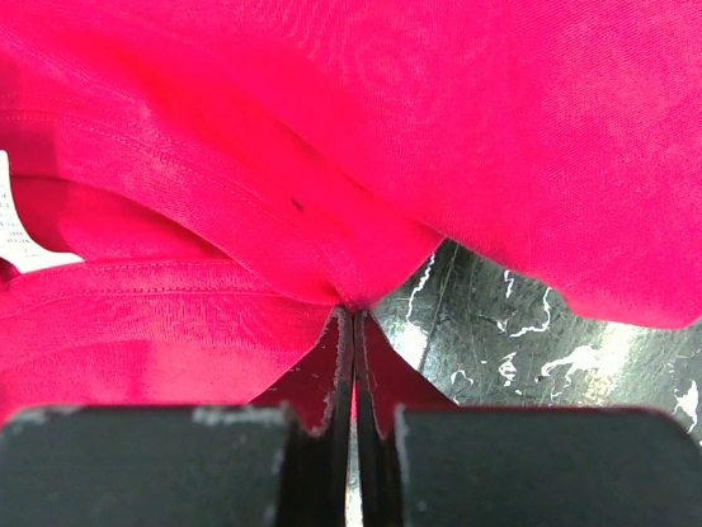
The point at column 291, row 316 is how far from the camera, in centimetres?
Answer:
14.9 centimetres or so.
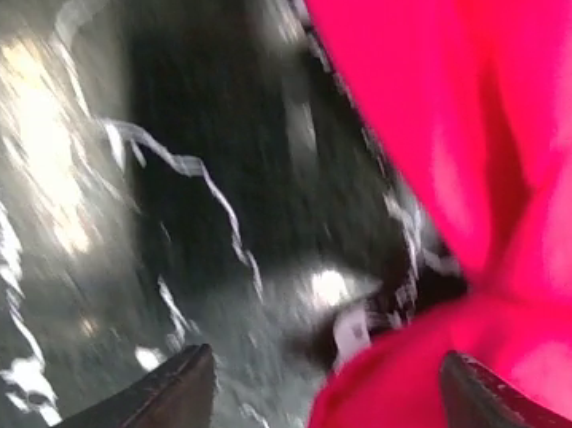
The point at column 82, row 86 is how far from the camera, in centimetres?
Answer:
14.0 centimetres or so.
